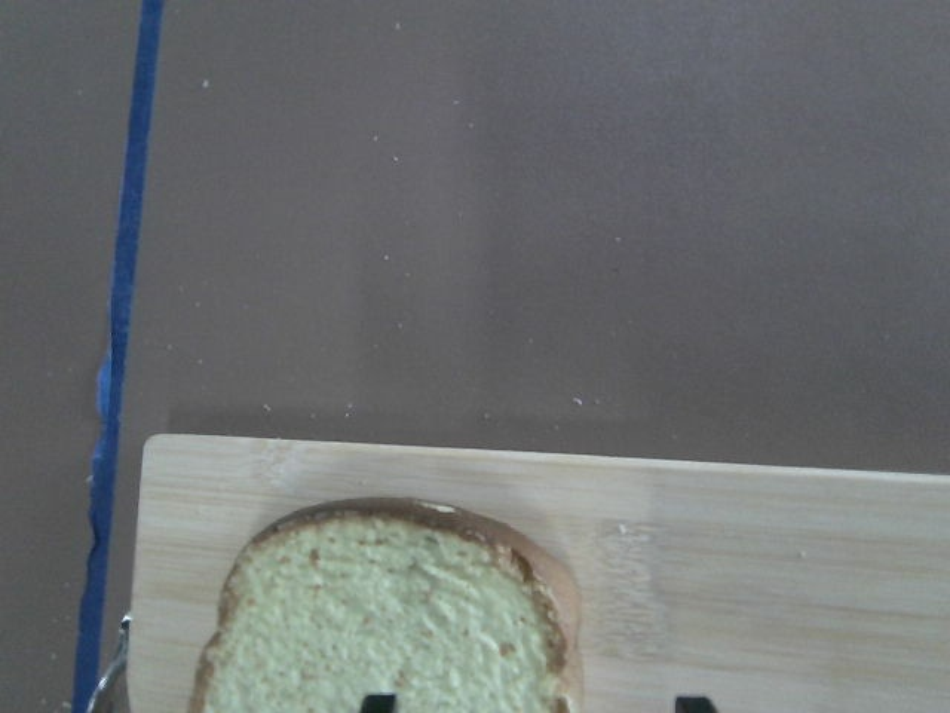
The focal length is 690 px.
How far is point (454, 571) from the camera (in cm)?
18.8
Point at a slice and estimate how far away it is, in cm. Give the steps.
Pixel: (386, 626)
Opposite edges: (220, 606), (578, 606)
Span in pixels = 578 − 220 = 358 px
Real span ≈ 10.5 cm
Distance from the camera = focal length × real span / span in pixels = 690 × 10.5 / 358 = 20.2 cm
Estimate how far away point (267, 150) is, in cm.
25.3
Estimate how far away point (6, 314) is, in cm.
27.2
